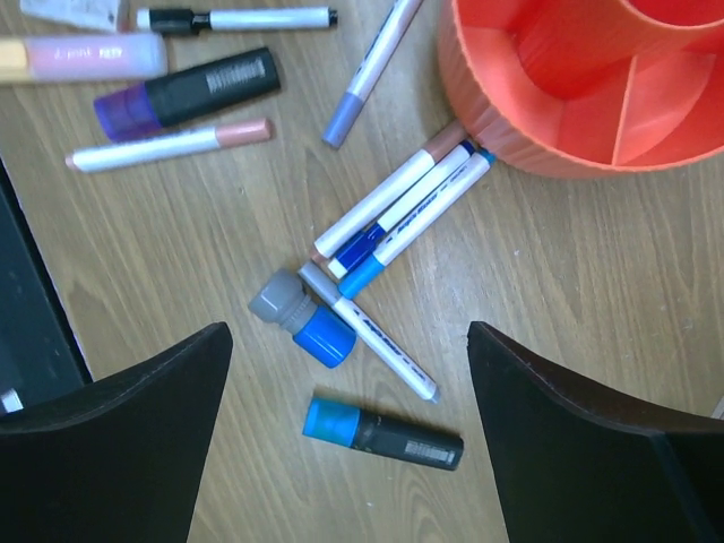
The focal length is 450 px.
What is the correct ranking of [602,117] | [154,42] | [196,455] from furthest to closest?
1. [154,42]
2. [602,117]
3. [196,455]

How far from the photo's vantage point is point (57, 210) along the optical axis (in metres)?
0.277

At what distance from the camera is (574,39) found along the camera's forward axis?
0.184 m

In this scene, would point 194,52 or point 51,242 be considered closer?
point 194,52

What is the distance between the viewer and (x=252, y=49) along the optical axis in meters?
0.258

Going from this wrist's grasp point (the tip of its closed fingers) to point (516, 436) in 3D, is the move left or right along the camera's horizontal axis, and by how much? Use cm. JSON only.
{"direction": "right", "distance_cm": 4.1}

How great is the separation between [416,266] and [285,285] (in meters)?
0.083

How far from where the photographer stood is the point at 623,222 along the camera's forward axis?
0.274 m

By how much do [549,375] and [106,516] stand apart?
0.091 metres

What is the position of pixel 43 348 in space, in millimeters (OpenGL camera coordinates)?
(-215, -50, -293)

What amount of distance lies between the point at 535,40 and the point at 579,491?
0.209 m

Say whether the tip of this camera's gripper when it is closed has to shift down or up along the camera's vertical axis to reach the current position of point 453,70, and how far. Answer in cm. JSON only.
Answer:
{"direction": "up", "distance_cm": 11.1}

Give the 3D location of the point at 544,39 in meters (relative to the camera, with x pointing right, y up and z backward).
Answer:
(0.084, 0.109, -0.205)

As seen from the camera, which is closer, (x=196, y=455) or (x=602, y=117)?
(x=196, y=455)

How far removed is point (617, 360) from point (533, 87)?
0.598 ft

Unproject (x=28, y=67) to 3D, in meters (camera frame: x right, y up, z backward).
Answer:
(-0.189, 0.116, -0.247)

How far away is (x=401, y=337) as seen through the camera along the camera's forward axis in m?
0.289

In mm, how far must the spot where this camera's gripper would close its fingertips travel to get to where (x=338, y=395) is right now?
160

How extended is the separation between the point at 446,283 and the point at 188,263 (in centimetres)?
16.4

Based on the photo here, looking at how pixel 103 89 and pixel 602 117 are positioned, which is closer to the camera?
pixel 602 117

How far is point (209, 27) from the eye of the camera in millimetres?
250

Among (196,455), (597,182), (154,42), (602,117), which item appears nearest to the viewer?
(196,455)

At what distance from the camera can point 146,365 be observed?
0.106m

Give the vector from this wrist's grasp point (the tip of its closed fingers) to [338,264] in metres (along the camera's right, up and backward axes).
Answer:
(-0.010, 0.026, -0.120)

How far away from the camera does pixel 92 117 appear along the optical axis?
0.266m

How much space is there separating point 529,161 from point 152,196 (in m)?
0.220

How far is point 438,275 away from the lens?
0.281m
